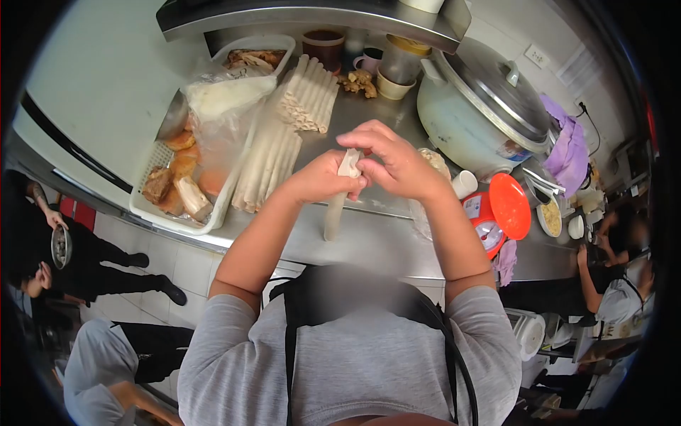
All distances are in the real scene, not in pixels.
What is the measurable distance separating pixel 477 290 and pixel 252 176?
1.506ft

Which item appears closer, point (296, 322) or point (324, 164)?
point (296, 322)

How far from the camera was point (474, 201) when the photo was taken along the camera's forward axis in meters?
0.489

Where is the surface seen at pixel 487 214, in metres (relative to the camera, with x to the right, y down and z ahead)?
(0.392, 0.009, 0.453)

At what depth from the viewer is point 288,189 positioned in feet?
0.870

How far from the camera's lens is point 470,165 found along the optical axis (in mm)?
525

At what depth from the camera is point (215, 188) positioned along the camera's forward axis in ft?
1.463

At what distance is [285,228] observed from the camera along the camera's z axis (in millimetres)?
293

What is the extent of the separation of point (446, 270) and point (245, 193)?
15.89 inches

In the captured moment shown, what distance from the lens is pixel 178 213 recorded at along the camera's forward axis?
1.464 ft

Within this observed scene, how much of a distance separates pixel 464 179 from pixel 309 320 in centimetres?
52.4

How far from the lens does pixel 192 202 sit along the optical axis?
407 mm

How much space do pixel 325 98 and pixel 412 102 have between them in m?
0.296

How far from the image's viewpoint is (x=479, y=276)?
0.288 m

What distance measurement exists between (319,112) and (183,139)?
0.374m

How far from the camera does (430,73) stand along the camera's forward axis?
413mm

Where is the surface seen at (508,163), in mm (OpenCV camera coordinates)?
(480, -130, 442)

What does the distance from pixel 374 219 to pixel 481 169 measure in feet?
1.150

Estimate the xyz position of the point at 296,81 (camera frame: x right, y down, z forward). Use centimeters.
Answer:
(-9.2, -32.8, 47.7)
